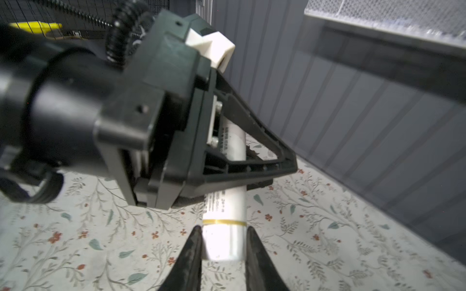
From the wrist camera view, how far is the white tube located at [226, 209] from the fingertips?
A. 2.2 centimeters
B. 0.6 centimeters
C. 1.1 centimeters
A
